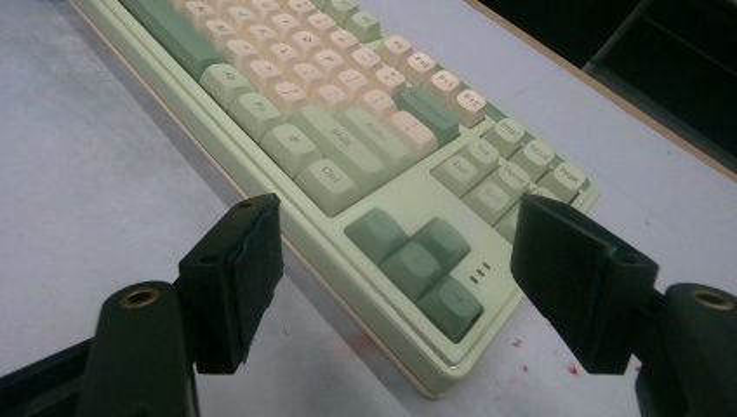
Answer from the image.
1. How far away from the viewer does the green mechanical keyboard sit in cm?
16.9 centimetres or so.
